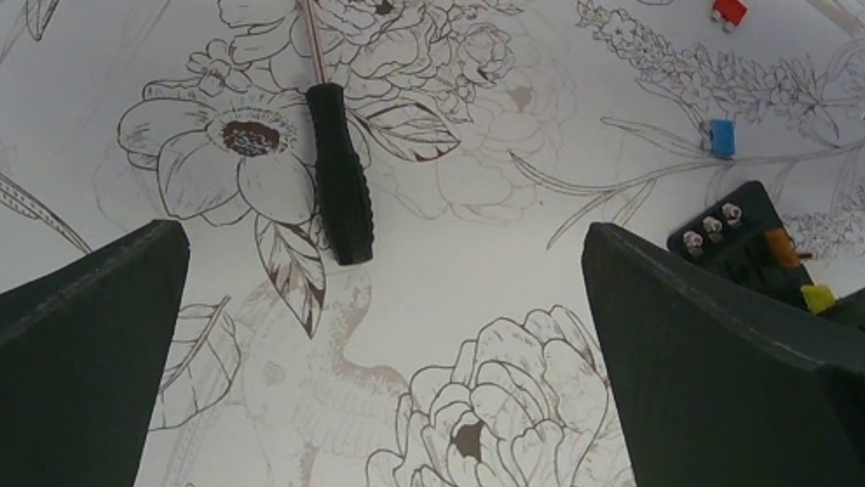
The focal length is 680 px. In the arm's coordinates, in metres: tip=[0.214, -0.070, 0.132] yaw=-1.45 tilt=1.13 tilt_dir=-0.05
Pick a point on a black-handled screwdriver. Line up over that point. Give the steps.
Black-handled screwdriver: at (342, 185)
Where the gripper would land: (267, 268)
Offset right in the image ≈ 0.026 m
Offset up in the image ≈ 0.032 m
Image right, in the arm's axes = (cos(yaw), sin(yaw)) = (cos(-1.45), sin(-1.45)) = (0.121, -0.993)
Image up, in the arm's axes = (-sin(yaw), cos(yaw)) = (0.993, 0.121)
Move = offset right * image right + offset up * image up = 0.026 * (0.121, -0.993) + 0.032 * (0.993, 0.121) = (0.035, -0.022) m
Target = tip + move = (0.214, -0.070) + (0.035, -0.022) = (0.249, -0.092) m
Length of the move = sqrt(0.035^2 + (-0.022)^2) = 0.041 m
Lined up to begin with (within 0.02 m)? 0.041 >= 0.02, so no
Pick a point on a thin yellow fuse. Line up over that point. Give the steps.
Thin yellow fuse: at (818, 297)
Where the gripper would land: (267, 268)
Offset right in the image ≈ 0.252 m
Offset up in the image ≈ -0.012 m
Image right, in the arm's axes = (cos(yaw), sin(yaw)) = (cos(-1.45), sin(-1.45)) = (0.121, -0.993)
Image up, in the arm's axes = (-sin(yaw), cos(yaw)) = (0.993, 0.121)
Move = offset right * image right + offset up * image up = 0.252 * (0.121, -0.993) + (-0.012) * (0.993, 0.121) = (0.019, -0.252) m
Target = tip + move = (0.214, -0.070) + (0.019, -0.252) = (0.233, -0.322) m
Length of the move = sqrt(0.019^2 + (-0.252)^2) = 0.253 m
Lined up to begin with (within 0.02 m)? 0.253 >= 0.02, so no
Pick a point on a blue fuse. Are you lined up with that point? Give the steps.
Blue fuse: at (722, 131)
Where the gripper would land: (267, 268)
Offset right in the image ≈ 0.236 m
Offset up in the image ≈ 0.074 m
Image right, in the arm's axes = (cos(yaw), sin(yaw)) = (cos(-1.45), sin(-1.45)) = (0.121, -0.993)
Image up, in the arm's axes = (-sin(yaw), cos(yaw)) = (0.993, 0.121)
Move = offset right * image right + offset up * image up = 0.236 * (0.121, -0.993) + 0.074 * (0.993, 0.121) = (0.102, -0.225) m
Target = tip + move = (0.214, -0.070) + (0.102, -0.225) = (0.316, -0.295) m
Length of the move = sqrt(0.102^2 + (-0.225)^2) = 0.247 m
Lined up (within 0.02 m)? 0.247 >= 0.02, so no
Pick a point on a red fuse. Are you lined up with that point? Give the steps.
Red fuse: at (729, 11)
Where the gripper would land: (267, 268)
Offset right in the image ≈ 0.250 m
Offset up in the image ≈ 0.144 m
Image right, in the arm's axes = (cos(yaw), sin(yaw)) = (cos(-1.45), sin(-1.45)) = (0.121, -0.993)
Image up, in the arm's axes = (-sin(yaw), cos(yaw)) = (0.993, 0.121)
Move = offset right * image right + offset up * image up = 0.250 * (0.121, -0.993) + 0.144 * (0.993, 0.121) = (0.173, -0.231) m
Target = tip + move = (0.214, -0.070) + (0.173, -0.231) = (0.387, -0.301) m
Length of the move = sqrt(0.173^2 + (-0.231)^2) = 0.289 m
Lined up (within 0.02 m)? 0.289 >= 0.02, so no
